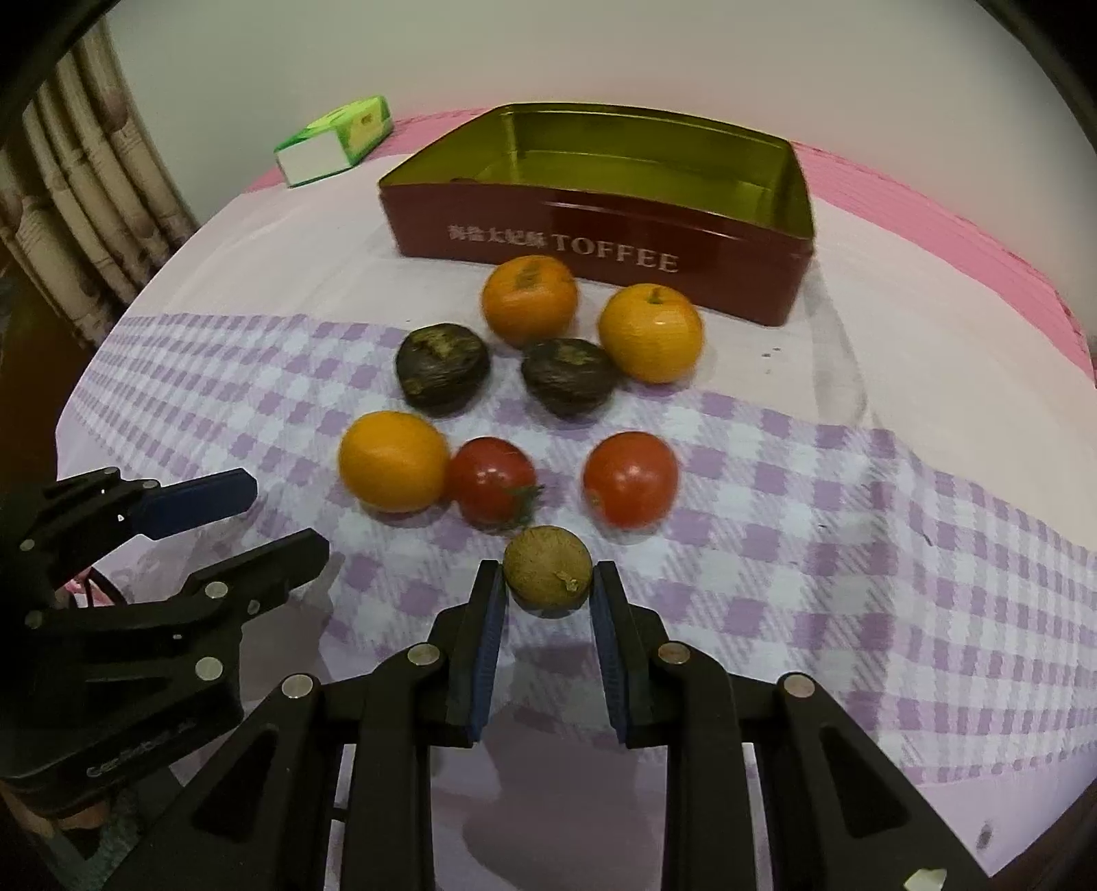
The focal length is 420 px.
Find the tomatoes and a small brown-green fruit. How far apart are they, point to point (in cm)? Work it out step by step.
Tomatoes: pixel (492, 482), depth ~ 13.0 cm
Small brown-green fruit: pixel (547, 571), depth ~ 11.2 cm
Offset in the image plane ~ 2.9 cm
Depth offset = 13.0 - 11.2 = 1.8 cm
Straight-line distance = sqrt(offset in the image plane**2 + depth offset**2) = sqrt(2.9**2 + 1.8**2) = 3.4 cm
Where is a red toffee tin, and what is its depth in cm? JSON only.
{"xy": [604, 240], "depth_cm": 17.8}
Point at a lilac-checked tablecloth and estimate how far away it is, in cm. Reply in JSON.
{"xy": [858, 494], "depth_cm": 13.2}
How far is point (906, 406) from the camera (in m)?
0.151
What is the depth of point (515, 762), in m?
0.110
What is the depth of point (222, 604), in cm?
8.2
